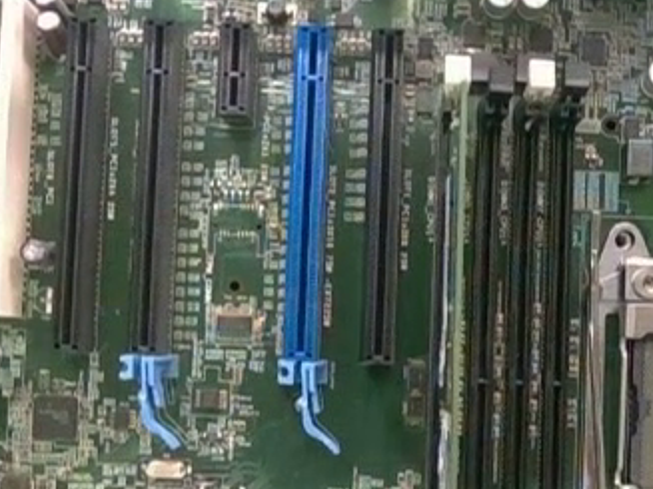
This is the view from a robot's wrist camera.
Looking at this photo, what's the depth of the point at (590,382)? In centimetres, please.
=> 21
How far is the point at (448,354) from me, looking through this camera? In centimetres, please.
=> 20
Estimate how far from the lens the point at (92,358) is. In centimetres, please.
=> 22
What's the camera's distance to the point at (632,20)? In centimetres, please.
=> 22
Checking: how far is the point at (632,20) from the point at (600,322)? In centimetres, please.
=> 9
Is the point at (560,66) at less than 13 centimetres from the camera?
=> no
